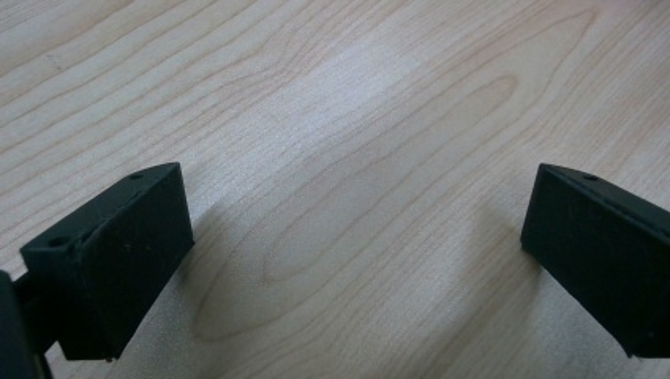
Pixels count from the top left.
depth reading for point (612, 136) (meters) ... 0.109
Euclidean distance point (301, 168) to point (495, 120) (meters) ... 0.064
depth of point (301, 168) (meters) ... 0.104
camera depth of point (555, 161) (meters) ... 0.105
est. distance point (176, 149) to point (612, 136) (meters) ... 0.138
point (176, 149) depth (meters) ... 0.105
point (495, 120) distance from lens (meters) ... 0.110
